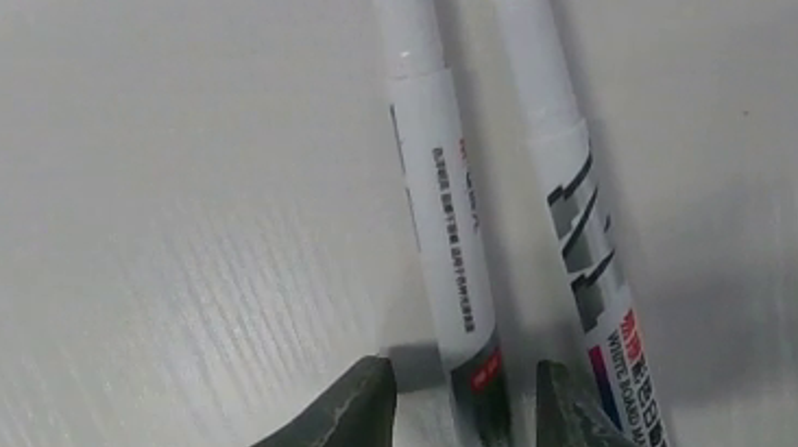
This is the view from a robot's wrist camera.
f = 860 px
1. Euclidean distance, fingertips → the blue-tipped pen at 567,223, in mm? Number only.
34
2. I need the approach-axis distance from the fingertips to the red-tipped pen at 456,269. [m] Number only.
0.005
